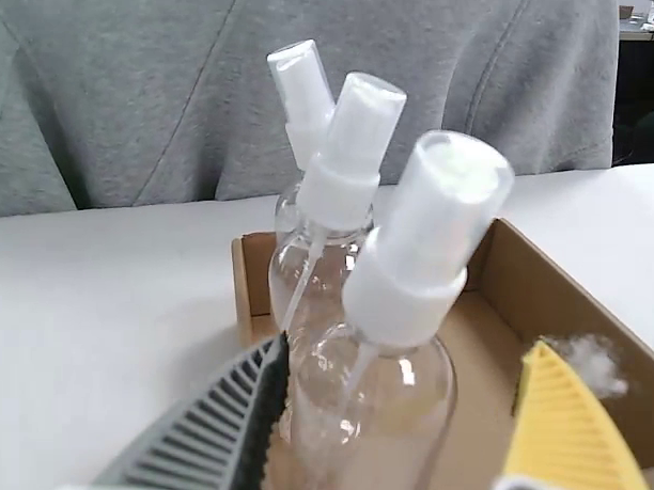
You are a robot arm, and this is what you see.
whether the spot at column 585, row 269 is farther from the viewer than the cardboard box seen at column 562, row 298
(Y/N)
Y
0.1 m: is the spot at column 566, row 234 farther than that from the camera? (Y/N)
Y
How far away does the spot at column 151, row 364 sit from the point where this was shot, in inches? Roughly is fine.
9 in
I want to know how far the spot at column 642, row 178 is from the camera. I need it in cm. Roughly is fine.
45 cm
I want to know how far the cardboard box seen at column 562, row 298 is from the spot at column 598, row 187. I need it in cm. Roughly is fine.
26 cm
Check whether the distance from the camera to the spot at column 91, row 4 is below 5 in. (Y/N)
N
